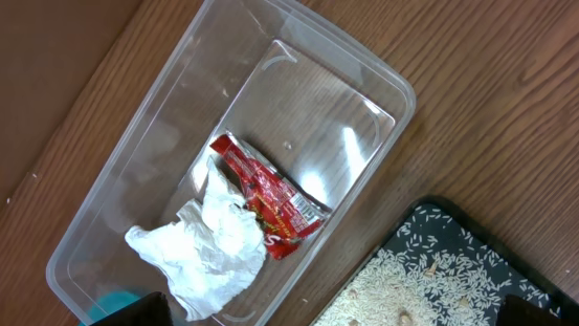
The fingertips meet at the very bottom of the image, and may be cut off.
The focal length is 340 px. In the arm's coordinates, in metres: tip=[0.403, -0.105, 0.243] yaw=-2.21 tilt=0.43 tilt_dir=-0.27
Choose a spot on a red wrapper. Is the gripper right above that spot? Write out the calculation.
Red wrapper: pixel (289, 215)
Spot straight below the gripper: (373, 215)
Gap right in the picture ≈ -0.082 m
Gap up in the picture ≈ 0.000 m
Picture right, in the arm's axes = (cos(yaw), sin(yaw)) = (cos(-2.21), sin(-2.21)) = (-0.597, -0.803)
Picture up, in the arm's axes = (-sin(yaw), cos(yaw)) = (0.803, -0.597)
Move = gap right × picture right + gap up × picture up = -0.082 × (-0.597, -0.803) + 0.000 × (0.803, -0.597) = (0.049, 0.066) m
New position = tip + move = (0.403, -0.105) + (0.049, 0.066) = (0.452, -0.039) m
Distance to move = √(0.049² + 0.066²) = 0.082 m
Lined up (within 0.02 m)? 0.082 ≥ 0.02, so no
